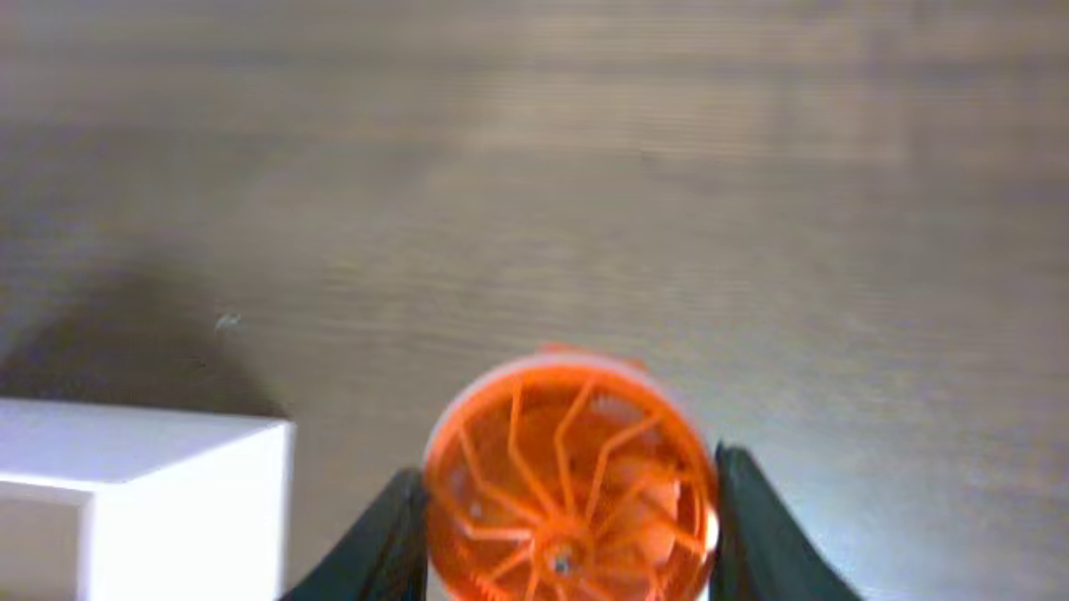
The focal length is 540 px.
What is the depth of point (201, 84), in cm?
27.7
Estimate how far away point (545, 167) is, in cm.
25.7
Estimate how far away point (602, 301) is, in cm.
25.2
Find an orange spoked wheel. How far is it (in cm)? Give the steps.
Position in the image: (570, 473)
Edge pixels: (425, 475), (714, 475)
Apparent span = 714 - 425 = 289 px
True span ≈ 4.6 cm
Distance = focal length · true span / apparent span = 540 · 4.6 / 289 = 8.6 cm
